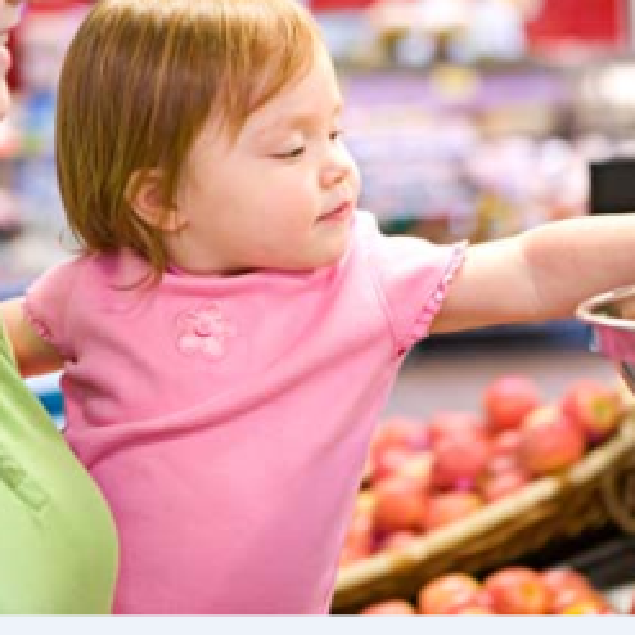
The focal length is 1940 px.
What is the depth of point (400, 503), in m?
3.20
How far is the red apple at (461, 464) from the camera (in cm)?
335.5
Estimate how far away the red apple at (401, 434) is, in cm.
368.9
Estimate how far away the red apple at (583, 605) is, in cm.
269.3
